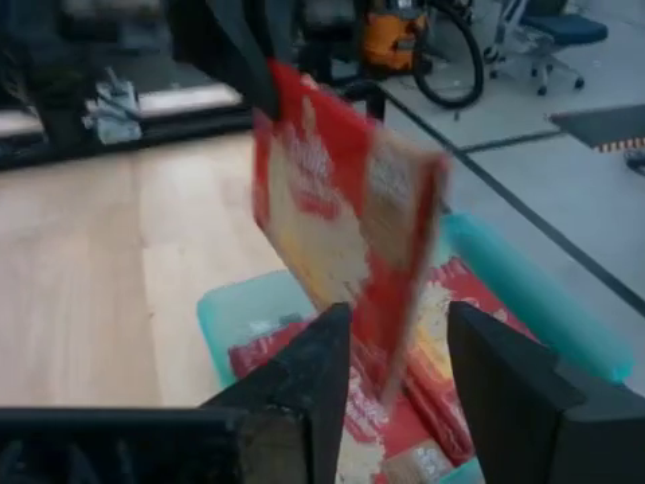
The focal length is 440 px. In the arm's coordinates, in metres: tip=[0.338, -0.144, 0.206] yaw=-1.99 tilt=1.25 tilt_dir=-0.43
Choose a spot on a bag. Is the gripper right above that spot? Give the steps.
Bag: pixel (341, 229)
Going straight down, the gripper lands: below the image
Error right in the image: about -0.015 m
Error up in the image: about 0.064 m
Image right, in the arm's axes = (cos(yaw), sin(yaw)) = (cos(-1.99), sin(-1.99)) = (-0.407, -0.913)
Image up, in the arm's axes = (-sin(yaw), cos(yaw)) = (0.913, -0.407)
Move = error right * image right + error up * image up = -0.015 * (-0.407, -0.913) + 0.064 * (0.913, -0.407) = (0.065, -0.012) m
New position = tip + move = (0.338, -0.144) + (0.065, -0.012) = (0.403, -0.156) m
Distance to move = sqrt(0.065^2 + (-0.012)^2) = 0.066 m
Lined up (within 0.02 m)? 0.066 >= 0.02, so no
